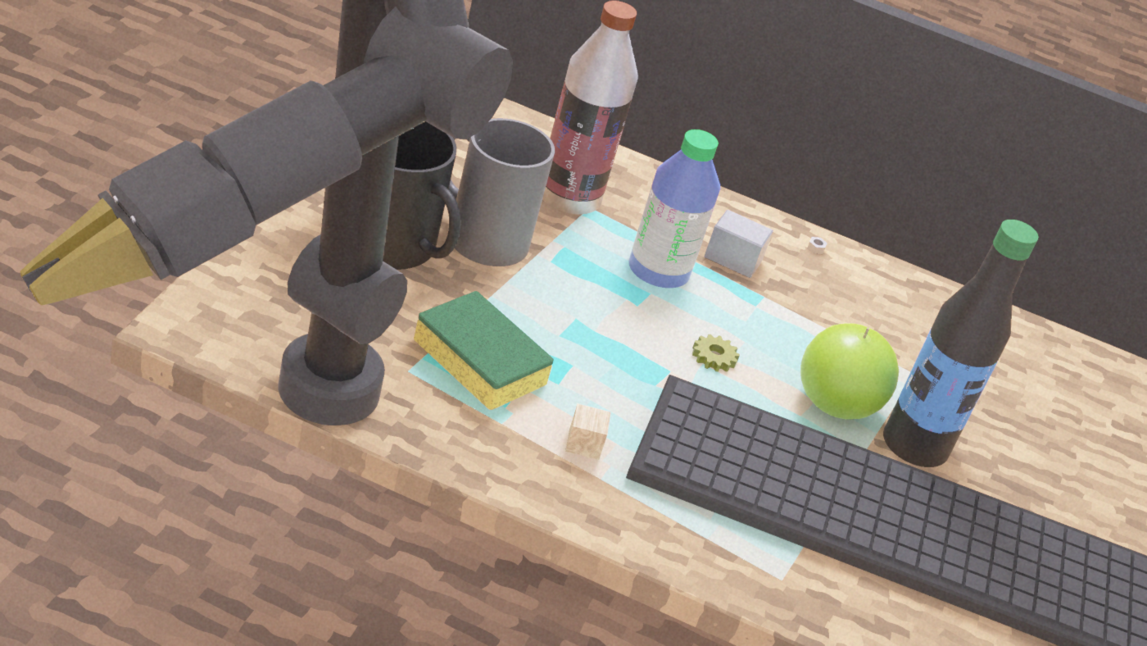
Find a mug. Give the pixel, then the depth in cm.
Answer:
(501, 191), 144.4 cm

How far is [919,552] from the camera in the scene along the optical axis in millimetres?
1311

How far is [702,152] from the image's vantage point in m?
1.452

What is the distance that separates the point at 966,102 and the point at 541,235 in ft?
1.686

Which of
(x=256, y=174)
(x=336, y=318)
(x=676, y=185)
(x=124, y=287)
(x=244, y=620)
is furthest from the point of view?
(x=124, y=287)

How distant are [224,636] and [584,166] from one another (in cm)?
78.9

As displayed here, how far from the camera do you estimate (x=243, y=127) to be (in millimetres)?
946

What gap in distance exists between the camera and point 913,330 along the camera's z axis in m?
1.565

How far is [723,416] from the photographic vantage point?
4.527ft

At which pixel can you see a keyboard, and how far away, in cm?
(892,520), 132.9 cm

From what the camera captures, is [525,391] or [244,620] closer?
[525,391]

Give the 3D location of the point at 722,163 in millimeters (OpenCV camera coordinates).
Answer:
(170, -182, 1901)

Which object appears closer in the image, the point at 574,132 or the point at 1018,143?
the point at 574,132

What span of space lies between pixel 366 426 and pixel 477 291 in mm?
175

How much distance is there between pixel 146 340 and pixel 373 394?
0.623 feet

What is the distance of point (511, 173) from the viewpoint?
143.2 centimetres

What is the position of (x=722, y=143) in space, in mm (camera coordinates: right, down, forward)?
(169, -204, 1887)

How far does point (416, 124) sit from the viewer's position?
99.0 cm

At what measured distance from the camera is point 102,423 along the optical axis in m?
2.190
